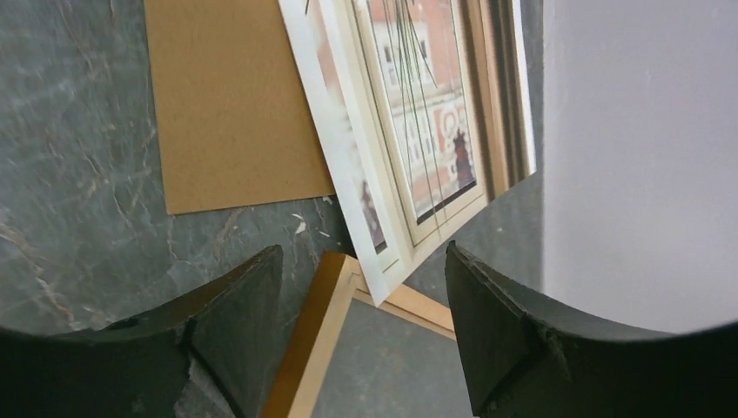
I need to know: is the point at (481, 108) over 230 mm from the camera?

Yes

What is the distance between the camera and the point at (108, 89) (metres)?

About 0.142 m

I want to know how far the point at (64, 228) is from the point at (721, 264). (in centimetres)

About 54.6 cm

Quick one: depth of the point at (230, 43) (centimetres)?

About 17.2 cm

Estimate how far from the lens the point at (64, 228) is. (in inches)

About 5.3 in

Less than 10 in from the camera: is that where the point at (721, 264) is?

No

